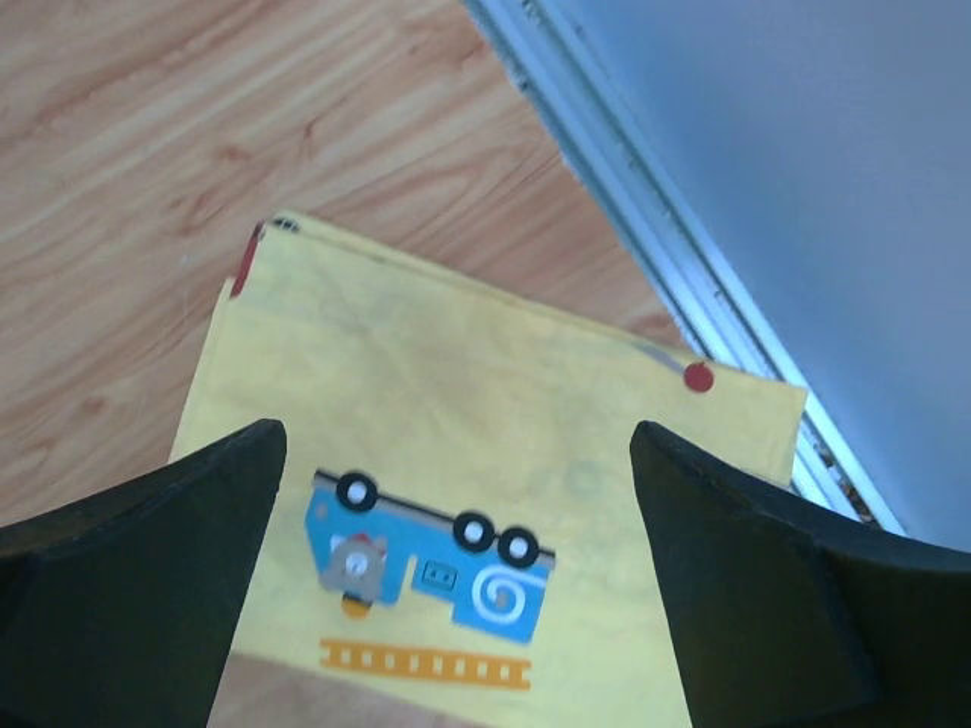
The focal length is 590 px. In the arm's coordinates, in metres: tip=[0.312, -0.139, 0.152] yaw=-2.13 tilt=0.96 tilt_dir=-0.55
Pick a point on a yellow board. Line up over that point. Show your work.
Yellow board: at (477, 398)
Where the gripper would land: (469, 427)
Gap right in the picture ≈ 0.003 m
Gap up in the picture ≈ 0.014 m
Picture right, in the arm's axes = (cos(yaw), sin(yaw)) = (cos(-2.13), sin(-2.13)) = (-0.531, -0.848)
Picture up, in the arm's axes = (-sin(yaw), cos(yaw)) = (0.848, -0.531)
Move = gap right · picture right + gap up · picture up = 0.003 · (-0.531, -0.848) + 0.014 · (0.848, -0.531) = (0.010, -0.010) m
Target = tip + move = (0.312, -0.139) + (0.010, -0.010) = (0.322, -0.149) m
Distance to move = √(0.010² + (-0.010)²) = 0.014 m
Lined up before the move (within 0.02 m)? 0.014 < 0.02, so yes
